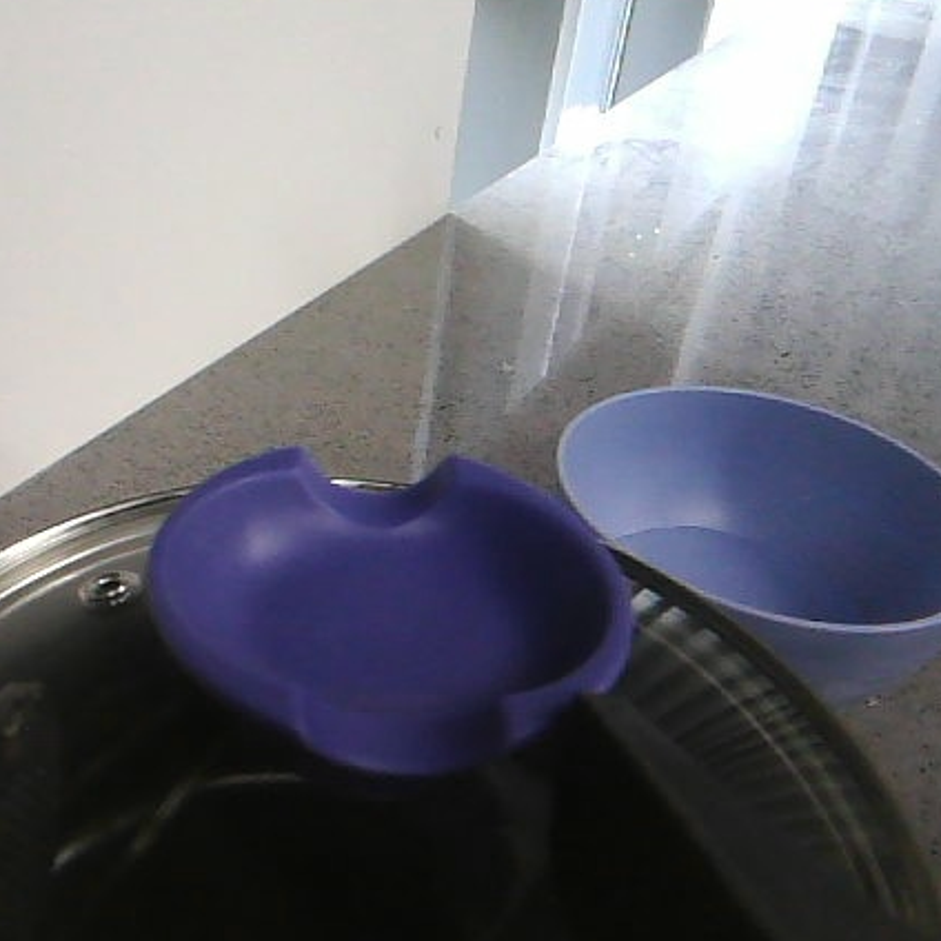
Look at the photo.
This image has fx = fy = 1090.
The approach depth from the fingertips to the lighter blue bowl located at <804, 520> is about 12.3 in.
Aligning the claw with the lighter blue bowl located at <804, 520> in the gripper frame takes 8.1 in to the right and 4.4 in down.
